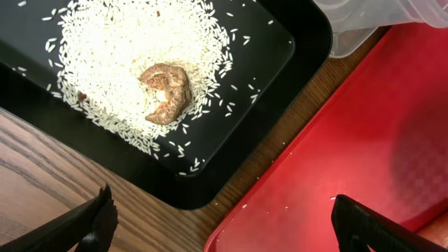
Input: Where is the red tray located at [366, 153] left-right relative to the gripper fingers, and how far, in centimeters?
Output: right 15.8
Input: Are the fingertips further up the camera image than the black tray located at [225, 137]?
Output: no
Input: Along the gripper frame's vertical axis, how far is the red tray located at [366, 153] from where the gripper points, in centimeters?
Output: down 6.4
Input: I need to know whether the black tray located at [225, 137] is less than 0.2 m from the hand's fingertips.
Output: yes
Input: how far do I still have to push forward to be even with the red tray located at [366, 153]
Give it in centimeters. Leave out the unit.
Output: 14.1
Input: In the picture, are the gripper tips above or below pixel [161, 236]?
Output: above
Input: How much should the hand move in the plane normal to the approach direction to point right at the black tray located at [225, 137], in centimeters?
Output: right 0.1, down 3.2
